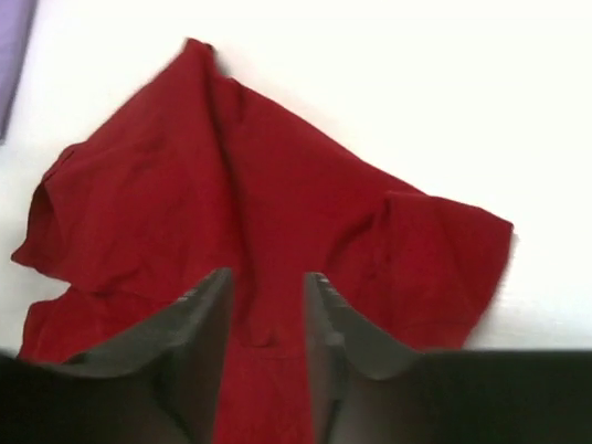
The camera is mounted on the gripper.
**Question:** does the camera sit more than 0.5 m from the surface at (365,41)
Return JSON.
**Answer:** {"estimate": false}

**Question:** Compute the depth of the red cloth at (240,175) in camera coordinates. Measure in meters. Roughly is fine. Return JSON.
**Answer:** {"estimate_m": 0.36}

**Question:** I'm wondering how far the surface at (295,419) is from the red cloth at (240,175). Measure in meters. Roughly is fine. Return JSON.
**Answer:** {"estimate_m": 0.19}

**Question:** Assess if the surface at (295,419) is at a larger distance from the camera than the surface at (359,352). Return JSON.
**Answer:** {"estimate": true}

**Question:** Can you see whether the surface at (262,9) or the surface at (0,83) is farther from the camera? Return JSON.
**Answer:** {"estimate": "surface at (0,83)"}

